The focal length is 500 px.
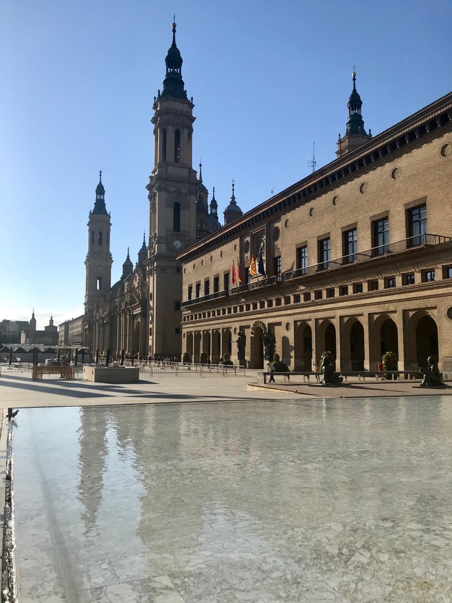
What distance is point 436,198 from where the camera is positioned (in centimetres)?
3078

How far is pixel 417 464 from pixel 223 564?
443 centimetres

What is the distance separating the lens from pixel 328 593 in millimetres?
3389

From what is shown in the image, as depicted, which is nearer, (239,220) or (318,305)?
(318,305)

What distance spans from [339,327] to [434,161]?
13.9 m

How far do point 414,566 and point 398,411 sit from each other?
1128 centimetres

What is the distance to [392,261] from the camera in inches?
1325

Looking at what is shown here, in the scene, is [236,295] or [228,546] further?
[236,295]

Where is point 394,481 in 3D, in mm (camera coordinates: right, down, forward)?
(2109, 2257, 6277)

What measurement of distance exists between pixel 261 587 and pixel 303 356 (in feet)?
140

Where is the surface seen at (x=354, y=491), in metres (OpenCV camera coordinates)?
(1.48, 2.20, 5.80)

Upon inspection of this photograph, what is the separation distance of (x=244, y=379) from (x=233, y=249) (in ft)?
87.8

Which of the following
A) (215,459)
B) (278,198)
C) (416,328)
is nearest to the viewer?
(215,459)

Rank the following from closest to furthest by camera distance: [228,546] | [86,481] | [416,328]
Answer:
[228,546], [86,481], [416,328]

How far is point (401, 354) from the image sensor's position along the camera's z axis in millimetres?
32875

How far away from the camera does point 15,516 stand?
16.2 ft

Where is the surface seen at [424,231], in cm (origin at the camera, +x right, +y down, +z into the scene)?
(1266, -445, 3198)

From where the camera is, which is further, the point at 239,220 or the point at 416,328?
the point at 239,220

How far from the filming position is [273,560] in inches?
153

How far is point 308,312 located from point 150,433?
3395 cm

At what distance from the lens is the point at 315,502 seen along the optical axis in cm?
542

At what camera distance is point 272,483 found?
6215mm

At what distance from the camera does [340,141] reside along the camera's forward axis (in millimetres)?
72938
